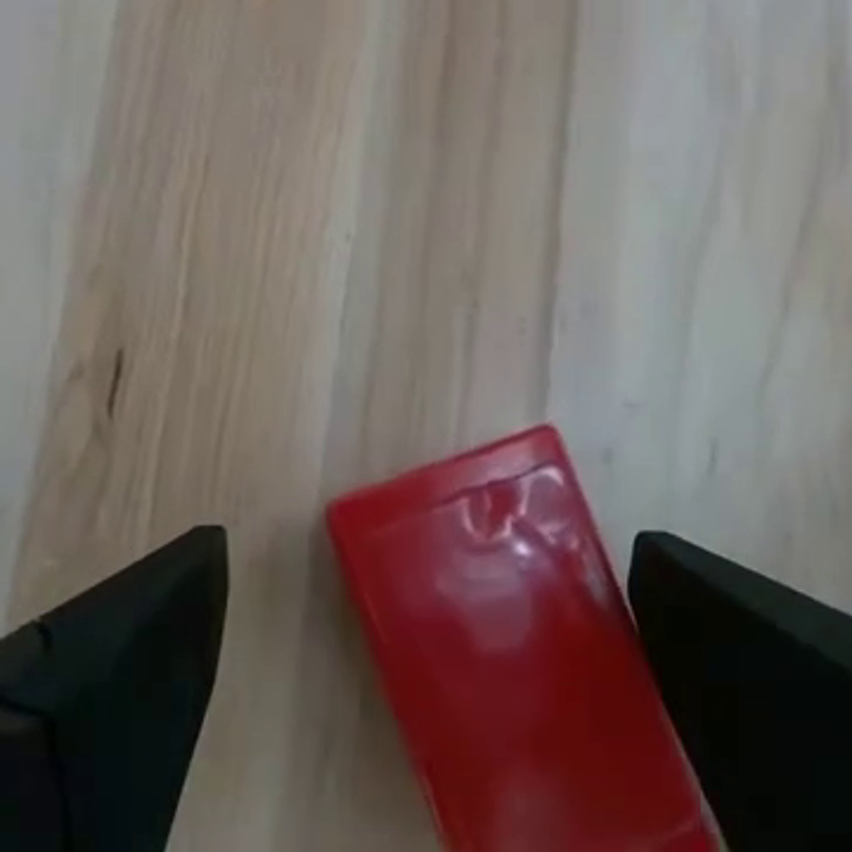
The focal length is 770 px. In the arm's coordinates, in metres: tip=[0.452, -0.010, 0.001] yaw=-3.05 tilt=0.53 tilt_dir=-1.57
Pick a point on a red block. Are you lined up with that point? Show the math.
Red block: pixel (514, 637)
Spot straight below the gripper: (436, 560)
Offset right in the picture ≈ 0.009 m
Offset up in the picture ≈ -0.010 m
Picture right, in the arm's axes = (cos(yaw), sin(yaw)) = (cos(-3.05), sin(-3.05)) = (-0.996, -0.091)
Picture up, in the arm's axes = (-sin(yaw), cos(yaw)) = (0.091, -0.996)
Move = offset right × picture right + offset up × picture up = 0.009 × (-0.996, -0.091) + (-0.010) × (0.091, -0.996) = (-0.010, 0.009) m
Goal = tip + move = (0.452, -0.010) + (-0.010, 0.009) = (0.442, -0.001) m
Length of the move = √((-0.010)² + 0.009²) = 0.013 m
Lined up (within 0.02 m)? 0.013 < 0.02, so yes
